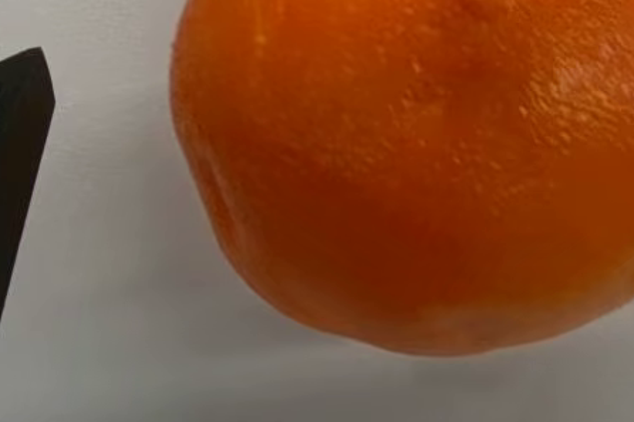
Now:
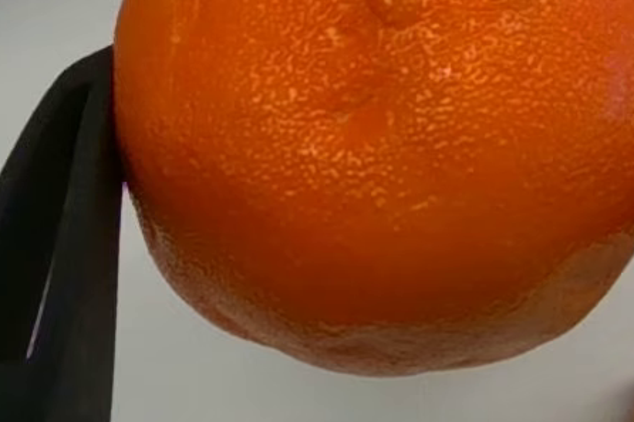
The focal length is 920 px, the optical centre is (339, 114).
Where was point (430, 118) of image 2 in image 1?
moved
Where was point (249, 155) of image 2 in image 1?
moved
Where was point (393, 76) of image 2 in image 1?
moved
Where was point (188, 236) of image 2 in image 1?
on the gripper
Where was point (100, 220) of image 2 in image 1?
on the gripper
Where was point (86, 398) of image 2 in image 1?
on the gripper
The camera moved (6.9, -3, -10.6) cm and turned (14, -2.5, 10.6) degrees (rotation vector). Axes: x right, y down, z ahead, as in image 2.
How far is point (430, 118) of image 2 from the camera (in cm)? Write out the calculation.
Match in image 1: it moved, so can't triangulate
Depth by eye ~ 8.5 cm
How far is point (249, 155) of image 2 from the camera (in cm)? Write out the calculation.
Match in image 1: it moved, so can't triangulate
Depth by eye ~ 8.8 cm
